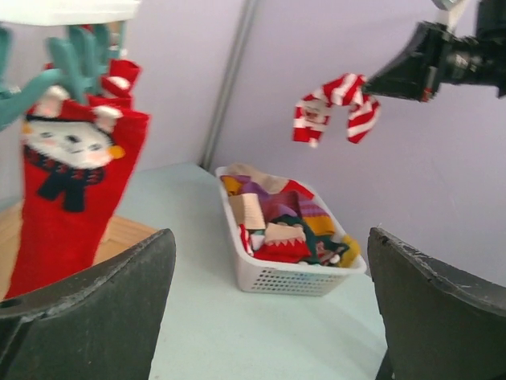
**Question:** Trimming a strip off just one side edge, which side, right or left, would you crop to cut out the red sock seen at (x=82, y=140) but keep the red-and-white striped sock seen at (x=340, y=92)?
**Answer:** Left

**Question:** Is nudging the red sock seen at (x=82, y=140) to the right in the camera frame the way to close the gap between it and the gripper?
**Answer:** Yes

